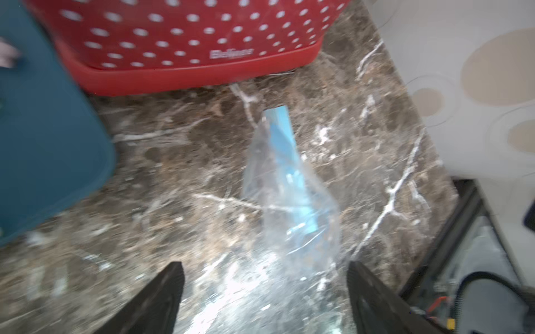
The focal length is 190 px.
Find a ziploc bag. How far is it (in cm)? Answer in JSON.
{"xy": [316, 211], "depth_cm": 25.9}
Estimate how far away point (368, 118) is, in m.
0.31
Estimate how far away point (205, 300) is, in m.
0.20
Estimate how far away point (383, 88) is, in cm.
32.6
